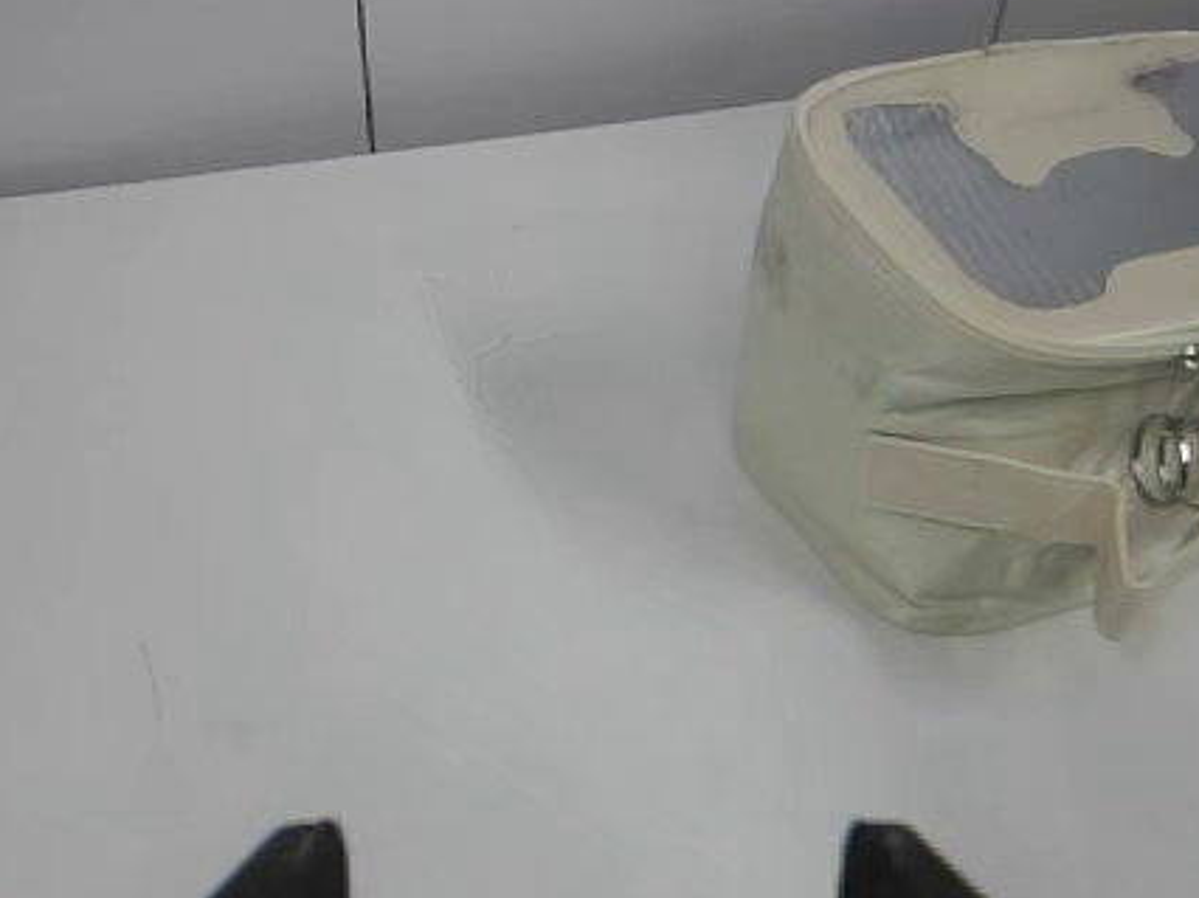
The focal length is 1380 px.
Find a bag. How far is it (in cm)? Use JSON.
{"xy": [1068, 274], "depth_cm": 40.3}
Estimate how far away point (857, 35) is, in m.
0.79
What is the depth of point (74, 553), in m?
0.51
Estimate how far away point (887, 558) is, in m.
0.47
